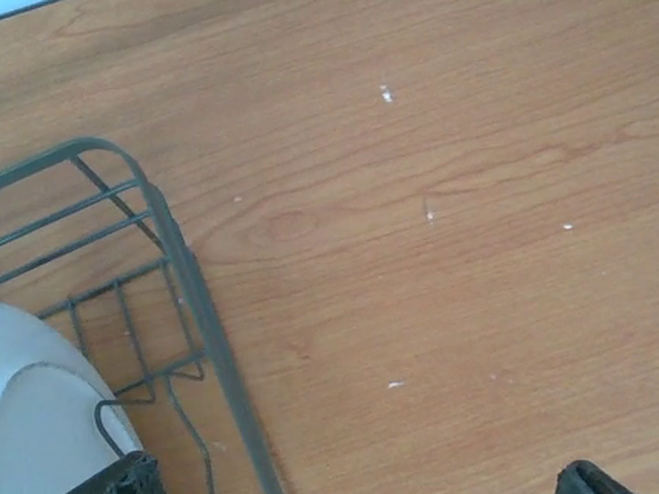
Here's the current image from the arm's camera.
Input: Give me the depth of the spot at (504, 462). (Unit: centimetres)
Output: Approx. 31.4 cm
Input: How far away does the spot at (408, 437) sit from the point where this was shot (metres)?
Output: Approx. 0.323 m
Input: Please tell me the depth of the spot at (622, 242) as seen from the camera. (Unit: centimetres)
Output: Approx. 33.0 cm
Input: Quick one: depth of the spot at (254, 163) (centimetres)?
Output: Approx. 36.6 cm
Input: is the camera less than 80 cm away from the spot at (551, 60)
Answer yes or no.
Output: Yes
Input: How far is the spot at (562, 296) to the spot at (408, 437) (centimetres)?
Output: Approx. 11.5 cm
